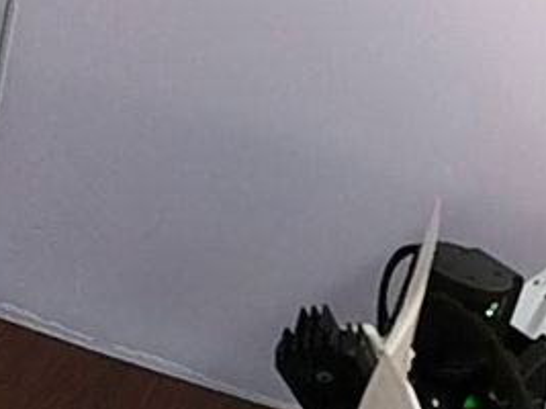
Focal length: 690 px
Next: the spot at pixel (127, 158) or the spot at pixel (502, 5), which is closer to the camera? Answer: The spot at pixel (502, 5)
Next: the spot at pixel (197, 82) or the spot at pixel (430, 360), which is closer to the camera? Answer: The spot at pixel (430, 360)
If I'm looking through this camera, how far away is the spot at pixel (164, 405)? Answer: 78.6 centimetres
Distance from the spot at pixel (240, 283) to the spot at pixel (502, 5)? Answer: 45.5 centimetres
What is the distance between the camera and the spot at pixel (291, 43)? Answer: 77.8 centimetres
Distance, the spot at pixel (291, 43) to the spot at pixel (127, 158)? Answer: 24.4 centimetres
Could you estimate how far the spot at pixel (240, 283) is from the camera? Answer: 85.9 centimetres
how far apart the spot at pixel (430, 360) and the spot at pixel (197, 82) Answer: 53.6 centimetres
